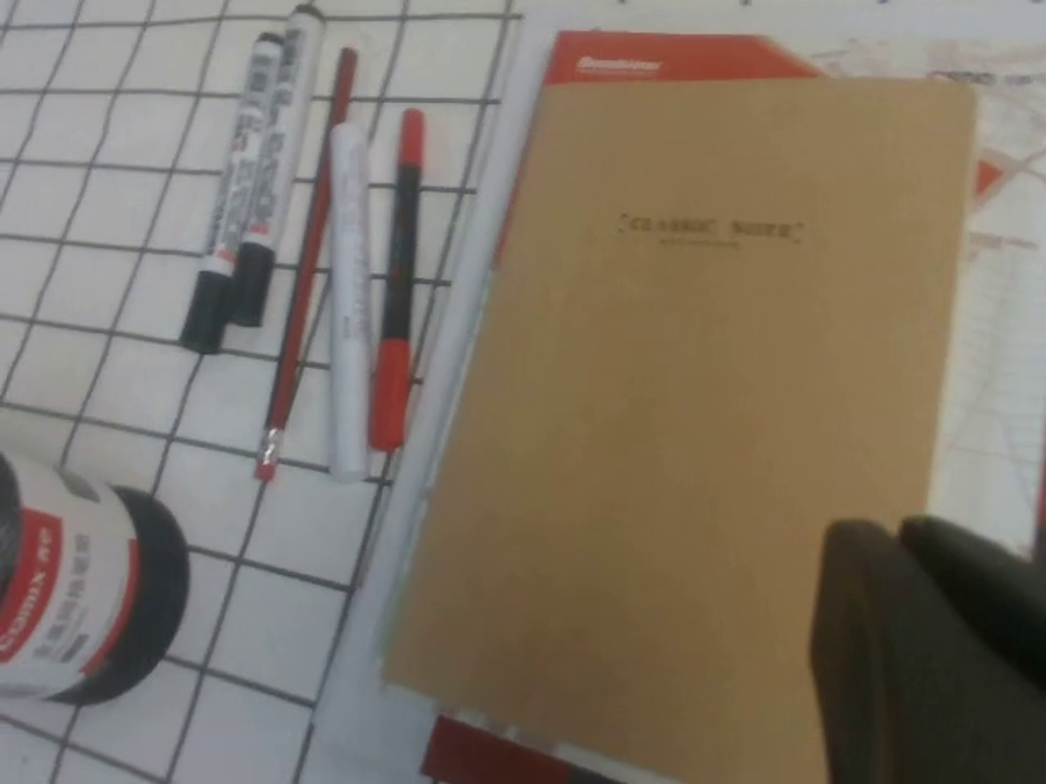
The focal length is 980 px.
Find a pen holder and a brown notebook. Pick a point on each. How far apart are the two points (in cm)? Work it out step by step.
Pen holder: pixel (74, 596), depth ≈ 30.8 cm
Brown notebook: pixel (703, 410), depth ≈ 30.2 cm
Offset across the image ≈ 20.2 cm
Depth offset = 30.8 - 30.2 = 0.6 cm
Total distance = √(offset across the image² + depth offset²) = √(20.2² + 0.6²) = 20.2 cm
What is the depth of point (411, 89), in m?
0.409
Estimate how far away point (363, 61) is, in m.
0.424
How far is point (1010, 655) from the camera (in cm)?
8.3
